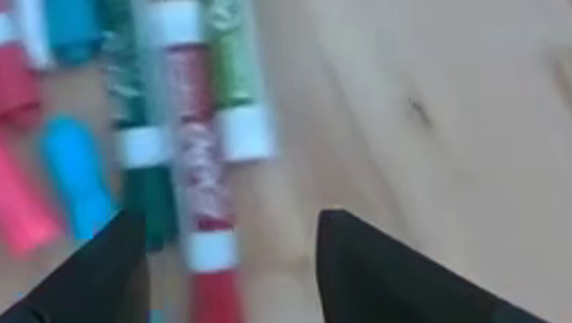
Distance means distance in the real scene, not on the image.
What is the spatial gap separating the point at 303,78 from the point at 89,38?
8.0cm

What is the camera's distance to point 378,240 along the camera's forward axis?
0.321 ft

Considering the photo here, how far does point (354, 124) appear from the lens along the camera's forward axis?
271mm

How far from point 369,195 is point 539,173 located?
0.065 meters

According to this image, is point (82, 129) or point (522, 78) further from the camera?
point (522, 78)

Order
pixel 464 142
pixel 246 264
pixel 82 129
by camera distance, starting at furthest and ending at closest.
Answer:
pixel 464 142 > pixel 246 264 > pixel 82 129

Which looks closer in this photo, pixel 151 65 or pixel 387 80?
pixel 151 65

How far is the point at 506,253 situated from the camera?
279 millimetres

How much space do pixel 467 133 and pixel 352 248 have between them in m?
0.196

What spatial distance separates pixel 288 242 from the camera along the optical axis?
262 millimetres

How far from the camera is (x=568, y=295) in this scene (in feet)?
0.926

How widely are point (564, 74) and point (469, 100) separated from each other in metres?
0.039

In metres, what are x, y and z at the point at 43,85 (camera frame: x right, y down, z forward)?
(-0.088, -0.027, 0.248)

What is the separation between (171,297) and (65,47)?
0.095 m

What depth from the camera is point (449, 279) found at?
0.086 metres

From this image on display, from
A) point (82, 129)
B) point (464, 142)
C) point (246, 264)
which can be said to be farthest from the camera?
point (464, 142)

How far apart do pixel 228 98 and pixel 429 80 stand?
0.080m

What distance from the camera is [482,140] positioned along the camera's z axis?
0.920 ft

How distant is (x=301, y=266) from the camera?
0.263 metres

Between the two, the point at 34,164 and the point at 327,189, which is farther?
the point at 327,189

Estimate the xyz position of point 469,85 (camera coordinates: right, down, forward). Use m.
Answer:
(0.067, -0.029, 0.281)

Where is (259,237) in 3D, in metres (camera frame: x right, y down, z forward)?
(-0.010, 0.027, 0.260)

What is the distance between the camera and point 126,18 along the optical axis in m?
0.240
